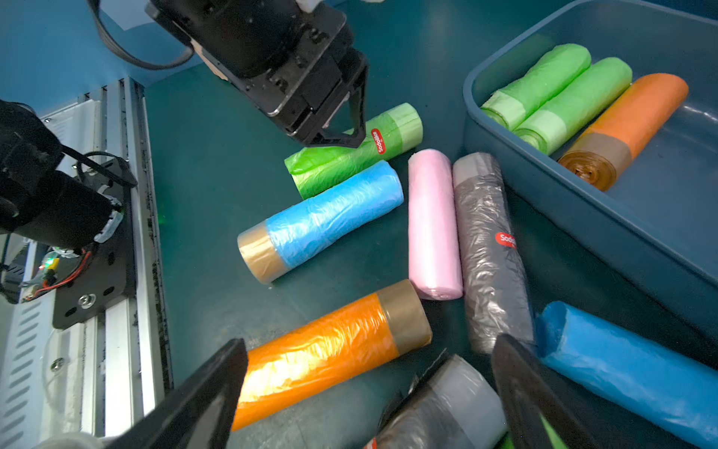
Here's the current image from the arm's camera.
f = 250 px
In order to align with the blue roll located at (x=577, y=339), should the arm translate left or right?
right

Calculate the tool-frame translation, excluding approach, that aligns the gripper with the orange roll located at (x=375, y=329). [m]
right by 0.007m and down by 0.059m

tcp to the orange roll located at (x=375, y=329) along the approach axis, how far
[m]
0.063m

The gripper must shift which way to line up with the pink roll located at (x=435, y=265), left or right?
right

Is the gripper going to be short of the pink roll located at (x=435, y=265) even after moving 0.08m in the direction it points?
yes

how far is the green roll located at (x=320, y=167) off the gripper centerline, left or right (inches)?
left by 1.8in

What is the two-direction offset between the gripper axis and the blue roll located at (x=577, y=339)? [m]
right by 0.133m and down by 0.049m

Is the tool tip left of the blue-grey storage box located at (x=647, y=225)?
yes

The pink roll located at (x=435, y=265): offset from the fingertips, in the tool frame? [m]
right by 0.056m, down by 0.035m and forward by 0.101m

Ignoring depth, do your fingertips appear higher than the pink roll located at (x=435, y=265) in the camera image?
no

